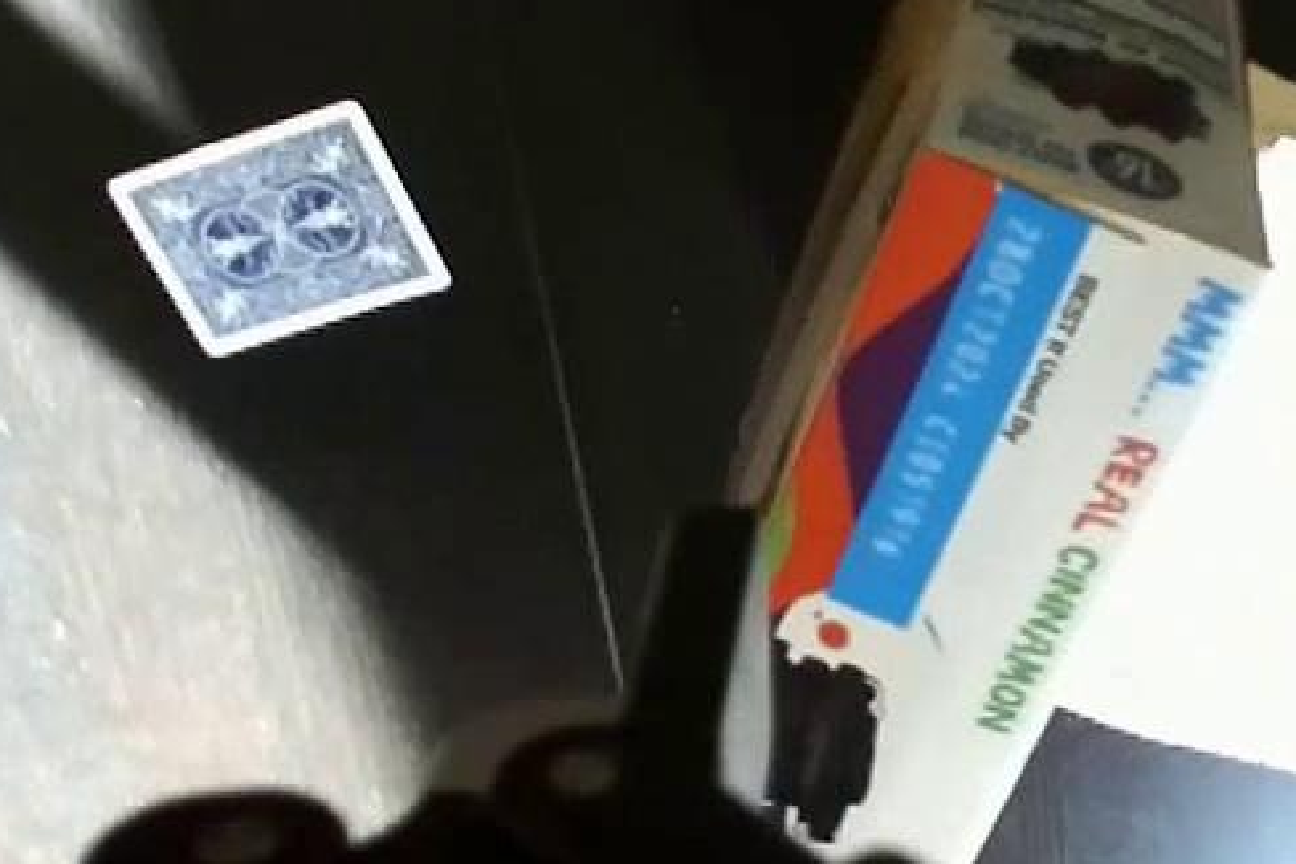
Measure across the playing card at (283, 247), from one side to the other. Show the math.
Physical size ≈ 6.4 cm
Opposite edges: (245, 132), (310, 326)
Size in the image = √((310 − 245)² + (326 − 132)²) = 205 px
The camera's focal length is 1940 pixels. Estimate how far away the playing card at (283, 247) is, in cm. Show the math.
Depth = focal length × physical size / size in the image = 1940 × 6.4 / 205 = 60.6 cm
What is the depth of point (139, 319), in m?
0.617
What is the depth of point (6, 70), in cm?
57.7
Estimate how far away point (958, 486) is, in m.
0.264
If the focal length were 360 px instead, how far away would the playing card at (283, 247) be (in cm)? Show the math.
Depth = focal length × physical size / size in the image = 360 × 6.4 / 205 = 11.2 cm
